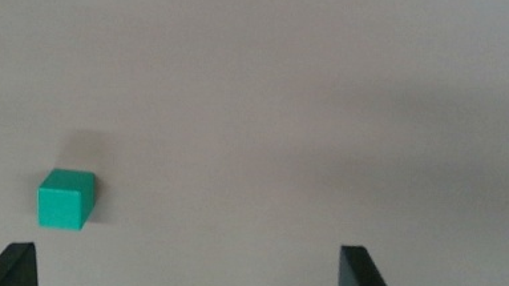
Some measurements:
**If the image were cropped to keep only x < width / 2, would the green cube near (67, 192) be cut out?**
No.

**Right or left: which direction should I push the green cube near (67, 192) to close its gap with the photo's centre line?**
Right.

